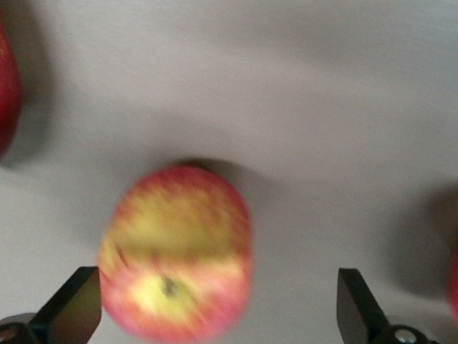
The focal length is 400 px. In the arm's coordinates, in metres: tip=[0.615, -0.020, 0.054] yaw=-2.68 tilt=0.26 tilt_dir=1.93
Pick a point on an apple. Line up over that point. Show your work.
Apple: at (176, 269)
Spot straight below the gripper: (218, 289)
Error right in the image ≈ -0.016 m
Error up in the image ≈ 0.013 m
Image right, in the arm's axes = (cos(yaw), sin(yaw)) = (cos(-2.68), sin(-2.68)) = (-0.895, -0.445)
Image up, in the arm's axes = (-sin(yaw), cos(yaw)) = (0.445, -0.895)
Move = error right × image right + error up × image up = -0.016 × (-0.895, -0.445) + 0.013 × (0.445, -0.895) = (0.020, -0.005) m
New position = tip + move = (0.615, -0.020) + (0.020, -0.005) = (0.635, -0.025) m
Length of the move = √(0.020² + (-0.005)²) = 0.021 m
Lined up before the move (within 0.02 m)? 0.021 ≥ 0.02, so no
